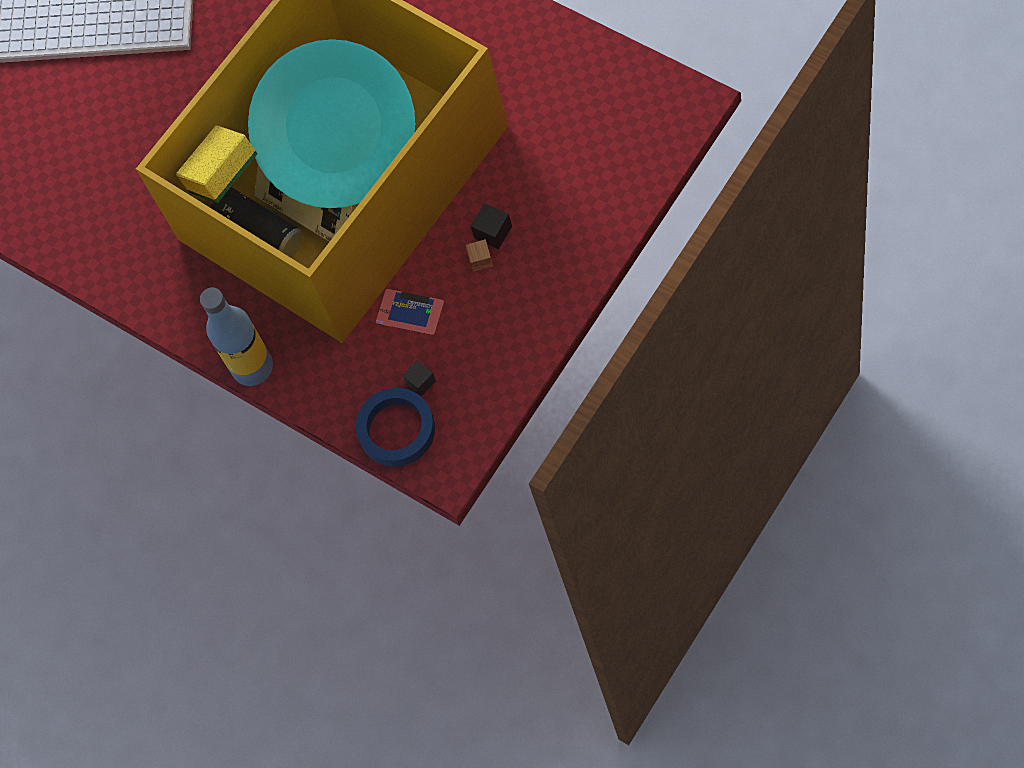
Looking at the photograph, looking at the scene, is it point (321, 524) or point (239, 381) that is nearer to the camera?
point (239, 381)

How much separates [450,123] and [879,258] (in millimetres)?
1197

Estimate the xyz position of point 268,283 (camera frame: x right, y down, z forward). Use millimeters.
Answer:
(-336, -139, 3136)

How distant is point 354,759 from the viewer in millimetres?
3796

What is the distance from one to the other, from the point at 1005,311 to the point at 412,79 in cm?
123.5

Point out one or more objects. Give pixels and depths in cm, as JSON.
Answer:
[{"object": "bottle", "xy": [236, 339], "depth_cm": 302.2}, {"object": "plate", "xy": [329, 122], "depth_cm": 312.6}]

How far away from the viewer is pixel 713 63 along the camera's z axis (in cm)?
420.8

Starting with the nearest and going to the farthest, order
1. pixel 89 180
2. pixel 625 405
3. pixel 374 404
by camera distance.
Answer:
pixel 625 405 → pixel 374 404 → pixel 89 180

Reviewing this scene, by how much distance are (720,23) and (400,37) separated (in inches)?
46.72

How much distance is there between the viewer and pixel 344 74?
312.2 centimetres

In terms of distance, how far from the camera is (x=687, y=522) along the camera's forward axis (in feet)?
10.894

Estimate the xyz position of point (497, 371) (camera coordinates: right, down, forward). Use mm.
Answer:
(-20, -17, 3117)

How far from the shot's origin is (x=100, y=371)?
162.48 inches

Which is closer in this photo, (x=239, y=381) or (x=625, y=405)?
(x=625, y=405)

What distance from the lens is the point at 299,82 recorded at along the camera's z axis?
312.5 cm

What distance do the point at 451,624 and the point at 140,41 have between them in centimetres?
113.3

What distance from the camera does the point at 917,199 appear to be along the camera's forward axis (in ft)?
13.297

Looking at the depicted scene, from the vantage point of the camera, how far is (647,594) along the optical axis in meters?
3.320
